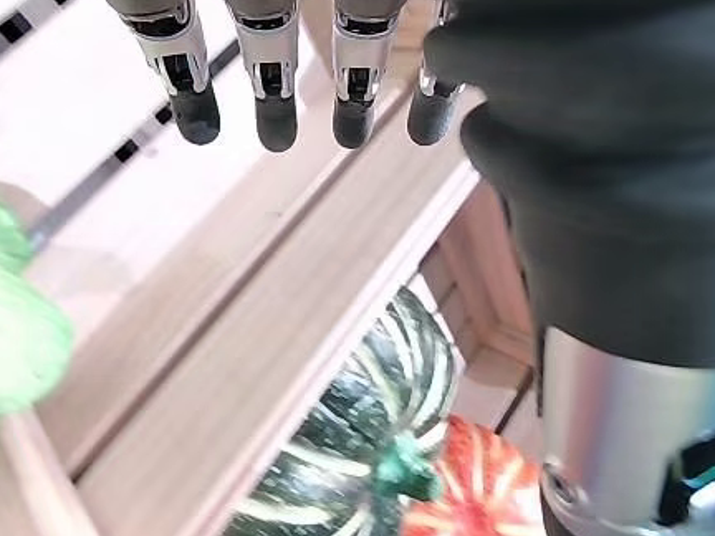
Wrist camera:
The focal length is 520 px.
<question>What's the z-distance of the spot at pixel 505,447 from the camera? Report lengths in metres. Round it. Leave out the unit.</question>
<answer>0.47</answer>
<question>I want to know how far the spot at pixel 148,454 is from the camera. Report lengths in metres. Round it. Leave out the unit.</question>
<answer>0.21</answer>
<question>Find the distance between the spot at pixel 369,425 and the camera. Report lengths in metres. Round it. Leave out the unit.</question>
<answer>0.27</answer>
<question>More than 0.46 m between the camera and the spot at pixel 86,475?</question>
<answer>No.</answer>
